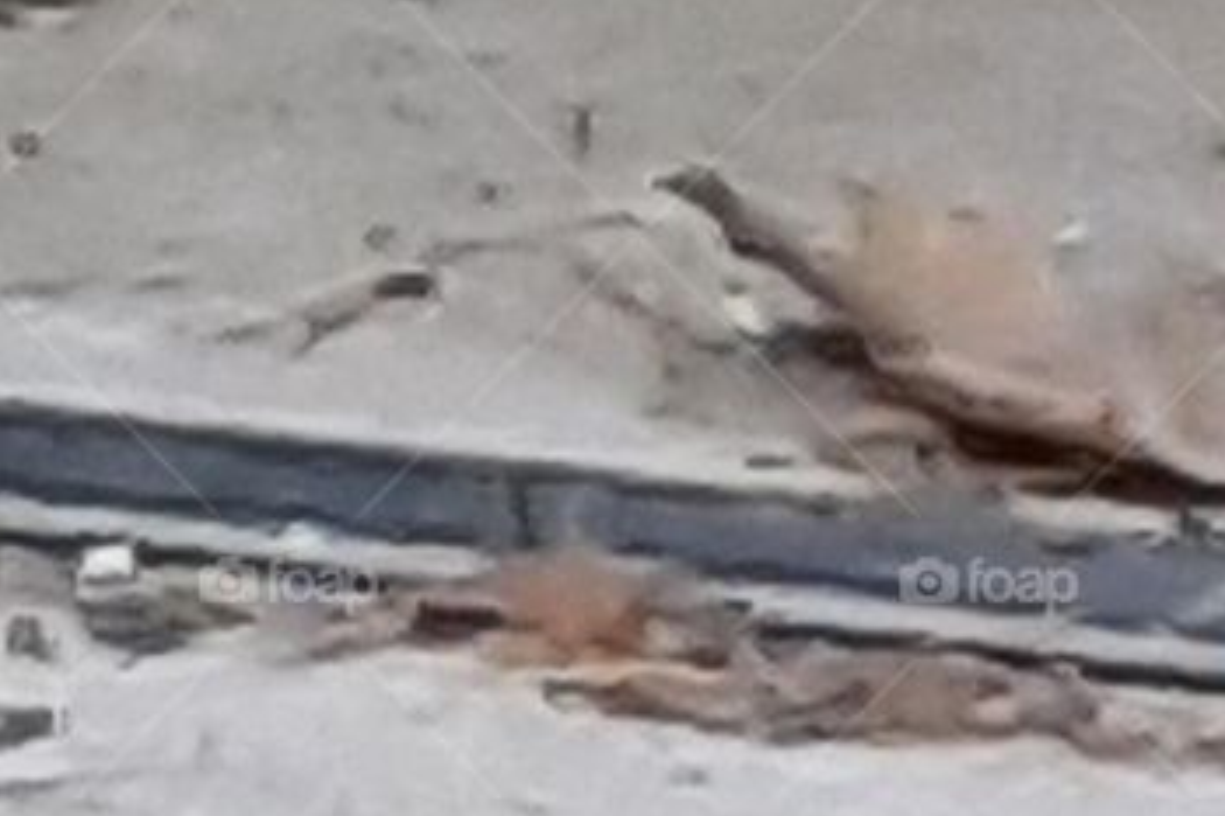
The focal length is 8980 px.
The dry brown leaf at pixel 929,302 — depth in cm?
97.5 centimetres.

